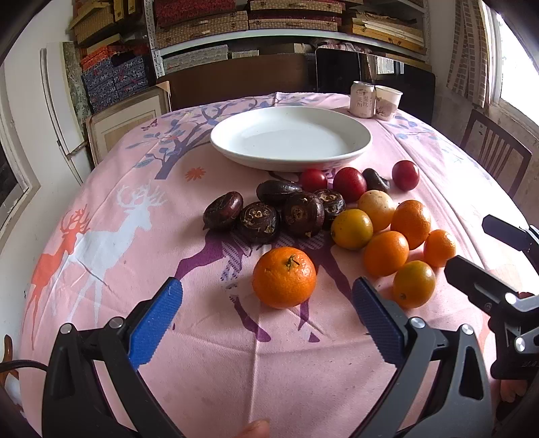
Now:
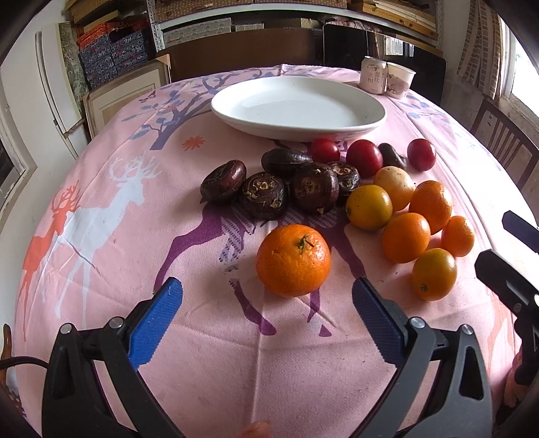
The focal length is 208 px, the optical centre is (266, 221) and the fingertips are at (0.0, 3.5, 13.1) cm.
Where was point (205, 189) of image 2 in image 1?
[208, 218]
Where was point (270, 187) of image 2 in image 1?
[264, 215]
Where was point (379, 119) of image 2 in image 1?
[364, 145]
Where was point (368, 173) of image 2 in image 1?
[352, 197]
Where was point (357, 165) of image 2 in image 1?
[342, 191]
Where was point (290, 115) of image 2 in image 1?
[283, 145]
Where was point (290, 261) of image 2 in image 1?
[280, 277]
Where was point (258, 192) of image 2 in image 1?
[253, 219]
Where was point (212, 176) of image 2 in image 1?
[213, 206]
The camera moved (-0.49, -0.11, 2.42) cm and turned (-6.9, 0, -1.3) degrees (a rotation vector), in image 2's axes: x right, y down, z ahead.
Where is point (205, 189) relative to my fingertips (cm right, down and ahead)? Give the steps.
In image 1: (208, 218)
Lens distortion: small
With the camera's turn undone = (208, 218) rotated by (6.9, 0, 1.3) degrees = (208, 191)
Disparity in x = 208 - 205 = 3 px, too small to triangulate
Estimated depth ~ 16.2 cm
Right of the camera ~ -4.9 cm
Down from the camera ~ -2.6 cm
Offset = (right, down, depth) - fingertips = (-4.9, -2.6, 16.2) - (0.0, 3.5, 13.1) = (-4.9, -6.1, 3.1) cm
Between the fingers? no
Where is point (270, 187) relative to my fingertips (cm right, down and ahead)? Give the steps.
In image 1: (264, 215)
Lens distortion: small
With the camera's turn undone = (264, 215) rotated by (6.9, 0, 1.3) degrees = (264, 190)
Disparity in x = 264 - 270 = -6 px, too small to triangulate
Estimated depth ~ 16.3 cm
Right of the camera = (x - centre x) * depth / focal length = (270 - 266) * 16.3 / 208 = 0.3 cm
Down from the camera = (y - centre y) * depth / focal length = (187 - 221) * 16.3 / 208 = -2.7 cm
Offset = (right, down, depth) - fingertips = (0.3, -2.7, 16.3) - (0.0, 3.5, 13.1) = (0.3, -6.2, 3.2) cm
Between the fingers? no
